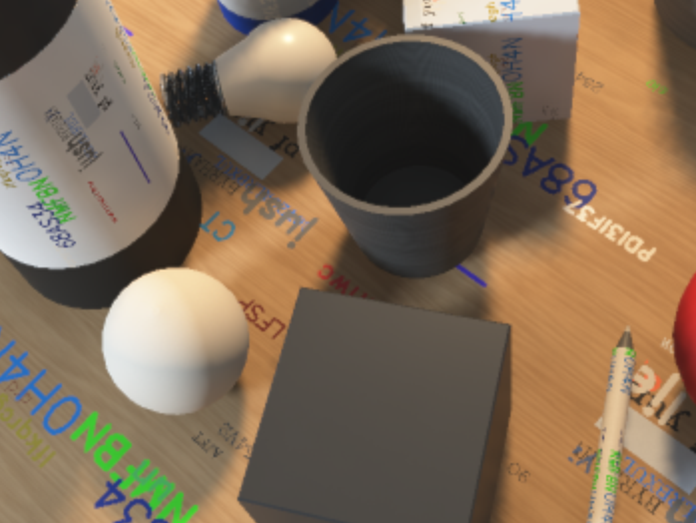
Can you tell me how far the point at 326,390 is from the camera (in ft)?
1.146

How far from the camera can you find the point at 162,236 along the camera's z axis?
45.1cm

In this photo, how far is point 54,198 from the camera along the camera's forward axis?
15.43 inches

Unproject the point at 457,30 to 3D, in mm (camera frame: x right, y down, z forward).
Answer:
(43, -90, 428)

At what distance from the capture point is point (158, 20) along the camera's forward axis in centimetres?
54.0

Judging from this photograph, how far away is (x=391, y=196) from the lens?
473 millimetres

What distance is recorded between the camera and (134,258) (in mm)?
446

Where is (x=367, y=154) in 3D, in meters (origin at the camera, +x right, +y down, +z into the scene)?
(0.008, -0.045, 0.462)

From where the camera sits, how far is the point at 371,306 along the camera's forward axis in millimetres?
360

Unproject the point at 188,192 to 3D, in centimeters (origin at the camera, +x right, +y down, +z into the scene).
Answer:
(-6.8, -2.9, 46.4)

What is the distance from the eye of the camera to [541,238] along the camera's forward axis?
0.459 meters

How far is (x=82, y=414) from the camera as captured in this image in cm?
45.0
